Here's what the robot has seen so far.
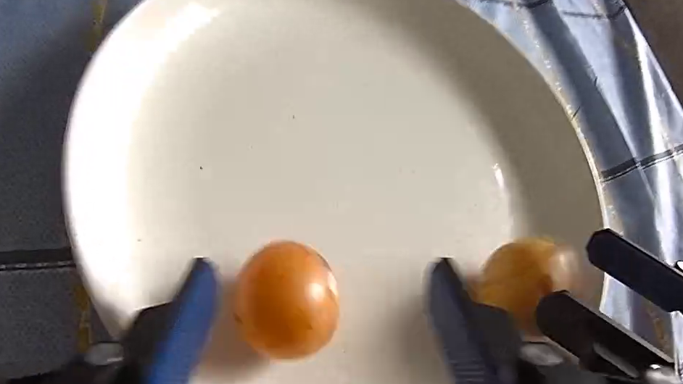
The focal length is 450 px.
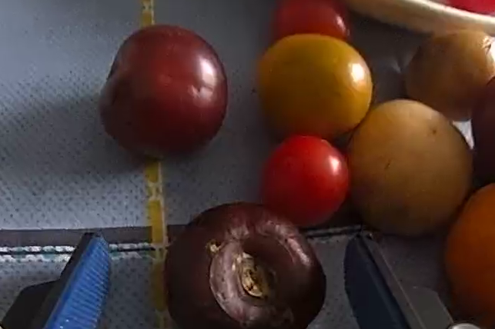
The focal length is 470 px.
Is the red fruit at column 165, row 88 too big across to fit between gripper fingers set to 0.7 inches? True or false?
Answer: True.
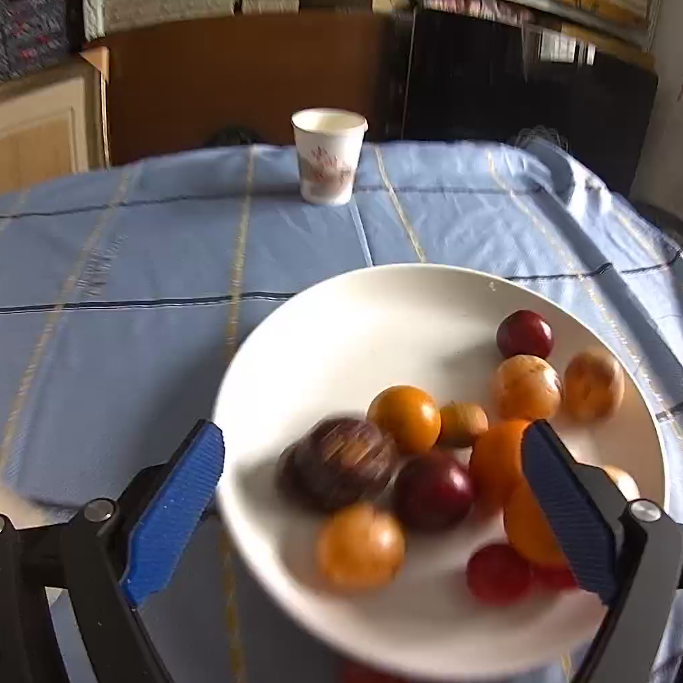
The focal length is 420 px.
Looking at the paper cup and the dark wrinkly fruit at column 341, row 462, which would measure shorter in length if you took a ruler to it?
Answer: The dark wrinkly fruit.
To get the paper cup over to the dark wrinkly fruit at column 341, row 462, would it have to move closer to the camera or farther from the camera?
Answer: Closer.
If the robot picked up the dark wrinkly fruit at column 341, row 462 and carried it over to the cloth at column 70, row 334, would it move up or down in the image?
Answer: Up.
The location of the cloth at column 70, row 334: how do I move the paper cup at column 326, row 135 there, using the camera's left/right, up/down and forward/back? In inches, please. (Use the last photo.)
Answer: 7.3 inches left, 7.1 inches down and 4.0 inches back.
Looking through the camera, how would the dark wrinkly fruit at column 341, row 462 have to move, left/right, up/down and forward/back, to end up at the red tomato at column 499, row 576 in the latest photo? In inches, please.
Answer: 2.6 inches right, 2.0 inches down and 0.7 inches back.
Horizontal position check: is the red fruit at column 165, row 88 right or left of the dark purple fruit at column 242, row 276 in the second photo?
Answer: Left.
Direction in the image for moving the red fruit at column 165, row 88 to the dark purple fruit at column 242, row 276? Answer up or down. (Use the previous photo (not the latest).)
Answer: Down.
